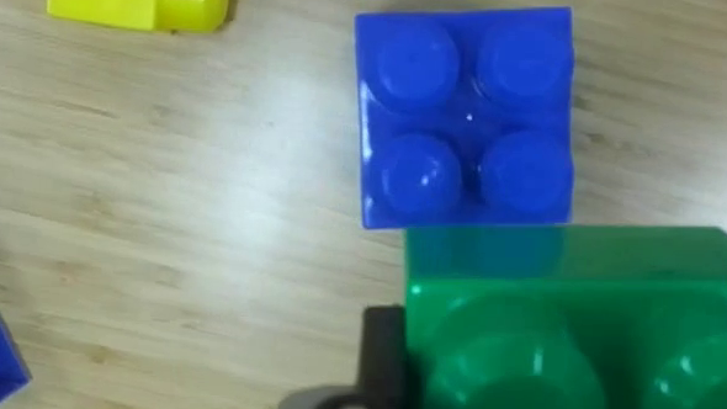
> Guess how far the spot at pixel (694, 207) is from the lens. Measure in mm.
364 mm
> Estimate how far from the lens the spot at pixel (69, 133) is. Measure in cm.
36.8 cm
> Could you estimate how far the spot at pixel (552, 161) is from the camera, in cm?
25.7 cm
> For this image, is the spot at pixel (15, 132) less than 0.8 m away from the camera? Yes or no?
yes
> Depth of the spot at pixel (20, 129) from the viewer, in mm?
369 mm
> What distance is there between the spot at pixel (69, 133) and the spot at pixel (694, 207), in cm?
25.3 cm
